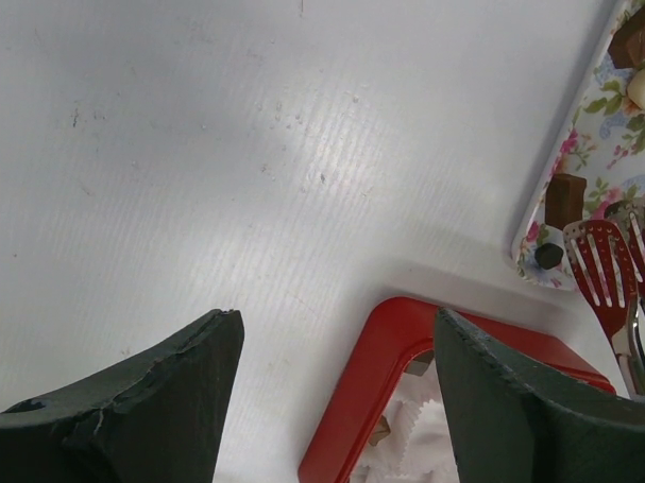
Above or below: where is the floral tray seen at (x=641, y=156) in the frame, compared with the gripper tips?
In the frame, the floral tray seen at (x=641, y=156) is above the gripper tips.

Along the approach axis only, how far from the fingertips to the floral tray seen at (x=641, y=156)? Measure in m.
Roughly 0.177 m.

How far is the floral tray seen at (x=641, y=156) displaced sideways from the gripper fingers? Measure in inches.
Best guess: 8.3 in right.

